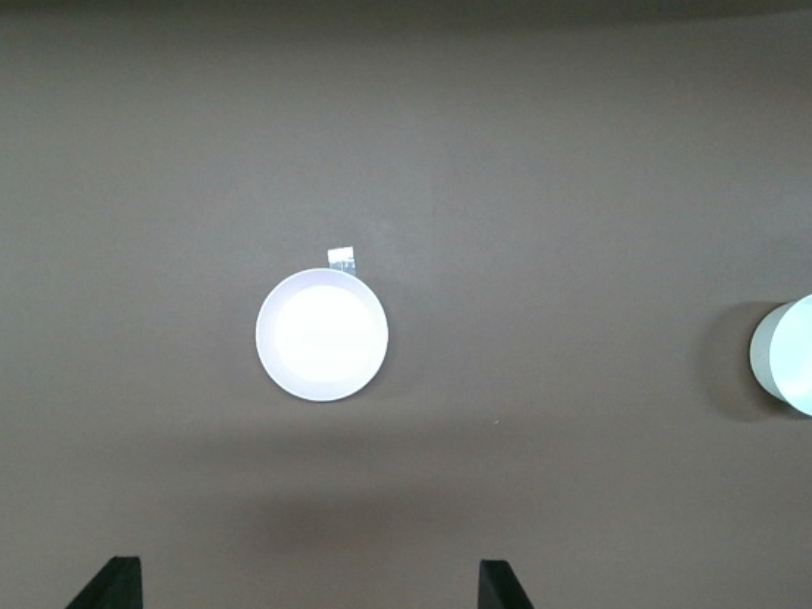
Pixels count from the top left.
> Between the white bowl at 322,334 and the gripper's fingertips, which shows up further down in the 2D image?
The gripper's fingertips.
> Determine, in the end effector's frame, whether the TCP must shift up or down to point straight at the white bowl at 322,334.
Up.
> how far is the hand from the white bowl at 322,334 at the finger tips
Roughly 15.7 in.
